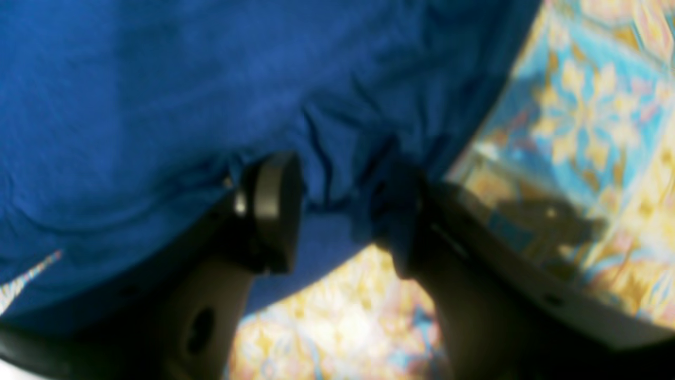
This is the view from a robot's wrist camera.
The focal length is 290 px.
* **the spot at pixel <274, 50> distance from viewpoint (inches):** 9.0
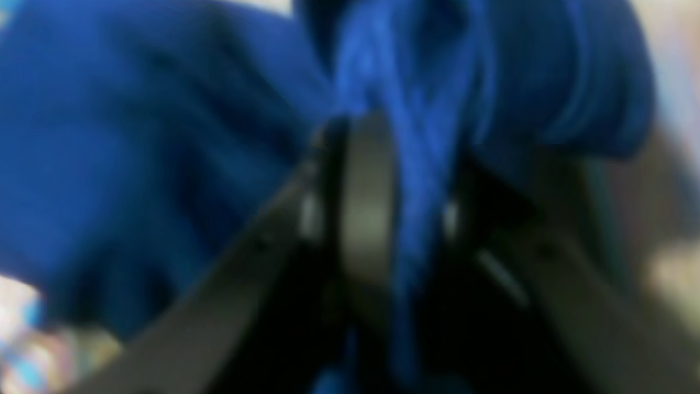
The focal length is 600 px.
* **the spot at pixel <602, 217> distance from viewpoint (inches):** 8.3
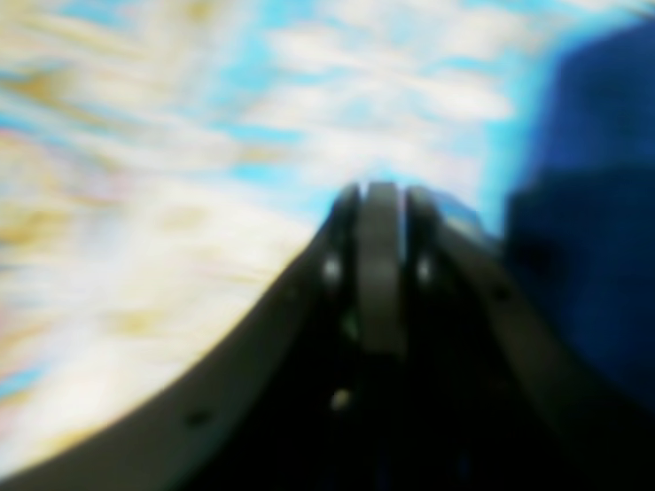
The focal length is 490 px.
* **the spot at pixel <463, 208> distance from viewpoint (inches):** 4.6
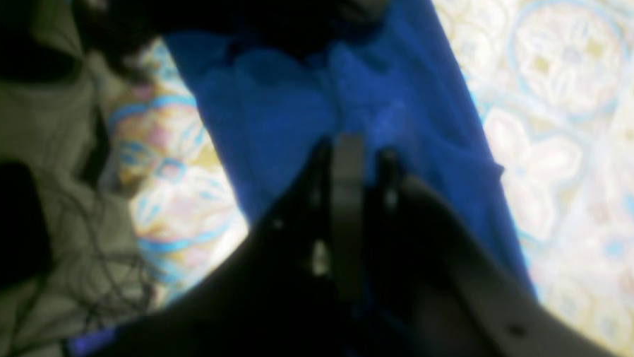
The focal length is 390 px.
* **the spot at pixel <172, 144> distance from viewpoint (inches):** 8.8
